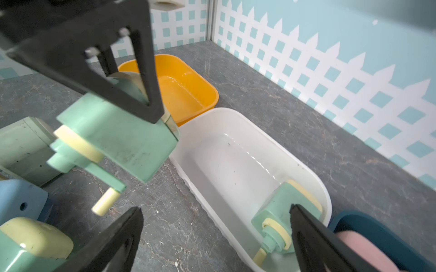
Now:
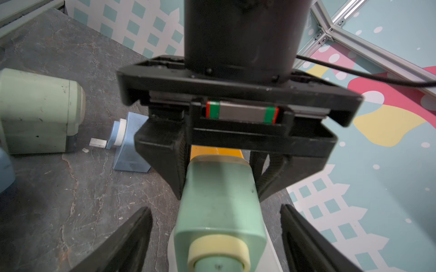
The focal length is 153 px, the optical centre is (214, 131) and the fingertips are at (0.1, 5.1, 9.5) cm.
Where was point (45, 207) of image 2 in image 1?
[84, 198]
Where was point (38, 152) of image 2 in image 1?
[55, 175]
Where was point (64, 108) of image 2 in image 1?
[34, 137]
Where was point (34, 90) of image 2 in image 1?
[5, 139]
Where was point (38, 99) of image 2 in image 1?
[12, 142]
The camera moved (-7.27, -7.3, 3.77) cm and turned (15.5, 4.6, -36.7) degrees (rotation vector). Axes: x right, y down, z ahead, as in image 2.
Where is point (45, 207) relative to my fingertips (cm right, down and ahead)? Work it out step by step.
In image 1: (84, 198)
Lens distortion: small
With the camera's turn undone = (84, 198) rotated by (-15.5, -4.6, 36.7) degrees = (18, 140)
Shift in y = 140 − 207 = -67 px
Pixels from centre = 140 − 131 = 9 px
Depth = (focal length × move down − pixels from centre × move ahead) ÷ shift = (153 × (-7.3) − 9 × 3.77) ÷ (-67) = (-1116.9 − 33.93) ÷ (-67) = -1150.83 ÷ (-67) = 17.2 cm
Right of the camera ≈ -19.1 cm
Down from the camera ≈ 8.0 cm
Offset = (right, down, depth) − fingertips = (-19.1, 8.0, 17.2) − (0.1, 5.1, 9.5) = (-19.2, 2.9, 7.7) cm
Between the fingers? no
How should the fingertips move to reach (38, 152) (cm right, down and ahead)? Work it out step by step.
In image 1: (55, 175)
Lens distortion: small
With the camera's turn undone = (55, 175) rotated by (-15.5, -4.6, 36.7) degrees = (16, 100)
Shift in y = 100 − 152 = -52 px
Pixels from centre = 100 − 131 = -31 px
Depth = (focal length × move down − pixels from centre × move ahead) ÷ shift = (153 × (-7.3) − (-31) × 3.77) ÷ (-52) = (-1116.9 − (-116.87)) ÷ (-52) = -1000.03 ÷ (-52) = 19.2 cm
Right of the camera ≈ -22.2 cm
Down from the camera ≈ 2.4 cm
Offset = (right, down, depth) − fingertips = (-22.2, 2.4, 19.2) − (0.1, 5.1, 9.5) = (-22.3, -2.7, 9.7) cm
Between the fingers? no
